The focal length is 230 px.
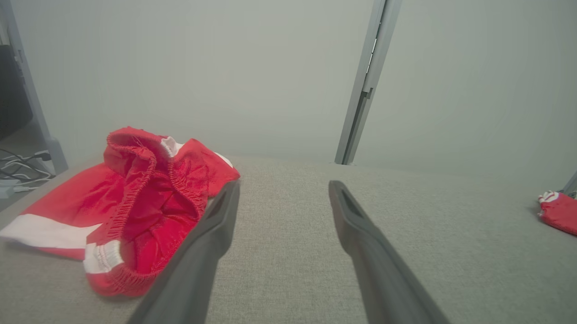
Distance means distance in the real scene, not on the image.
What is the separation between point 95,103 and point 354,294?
86.5cm

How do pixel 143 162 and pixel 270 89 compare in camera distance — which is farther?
pixel 270 89

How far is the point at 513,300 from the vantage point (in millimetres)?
224

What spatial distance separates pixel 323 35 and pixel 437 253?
1.909 ft

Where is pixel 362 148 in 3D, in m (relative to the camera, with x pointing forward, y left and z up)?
(0.793, -0.261, 0.049)

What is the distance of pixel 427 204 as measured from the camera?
36.4 cm

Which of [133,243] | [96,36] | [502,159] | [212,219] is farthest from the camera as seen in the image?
[502,159]

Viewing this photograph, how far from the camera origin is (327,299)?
0.208m

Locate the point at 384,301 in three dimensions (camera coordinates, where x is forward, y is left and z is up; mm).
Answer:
(57, -24, -35)

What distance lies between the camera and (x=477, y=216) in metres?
0.353

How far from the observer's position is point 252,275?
0.218 meters

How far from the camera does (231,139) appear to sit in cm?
74.8

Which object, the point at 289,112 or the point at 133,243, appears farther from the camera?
the point at 289,112

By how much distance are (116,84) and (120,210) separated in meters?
0.651

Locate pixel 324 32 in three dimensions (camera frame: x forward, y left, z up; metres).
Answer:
(0.610, -0.100, 0.359)

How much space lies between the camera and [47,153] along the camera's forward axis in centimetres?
74.1

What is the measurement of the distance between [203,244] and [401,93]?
30.59 inches

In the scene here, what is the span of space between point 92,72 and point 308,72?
0.639 m

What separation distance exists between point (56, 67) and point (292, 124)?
727 mm

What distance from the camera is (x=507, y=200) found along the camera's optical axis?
0.430 metres

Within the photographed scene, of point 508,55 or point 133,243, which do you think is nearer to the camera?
point 133,243

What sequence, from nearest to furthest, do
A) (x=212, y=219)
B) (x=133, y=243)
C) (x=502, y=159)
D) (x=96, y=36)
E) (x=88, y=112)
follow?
(x=212, y=219) → (x=133, y=243) → (x=96, y=36) → (x=88, y=112) → (x=502, y=159)

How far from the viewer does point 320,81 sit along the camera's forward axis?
0.671 metres
